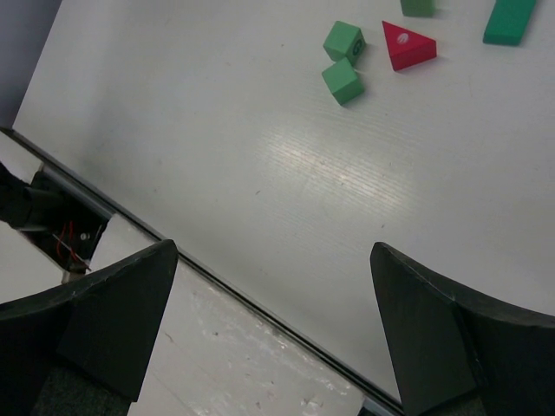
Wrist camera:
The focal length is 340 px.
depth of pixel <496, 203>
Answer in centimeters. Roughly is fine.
29 centimeters
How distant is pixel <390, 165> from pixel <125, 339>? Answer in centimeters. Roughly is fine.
29 centimeters
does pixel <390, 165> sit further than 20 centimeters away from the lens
yes
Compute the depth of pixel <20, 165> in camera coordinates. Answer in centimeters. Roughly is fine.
60 centimeters
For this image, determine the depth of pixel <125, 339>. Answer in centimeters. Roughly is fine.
10 centimeters
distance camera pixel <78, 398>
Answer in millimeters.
82 millimeters
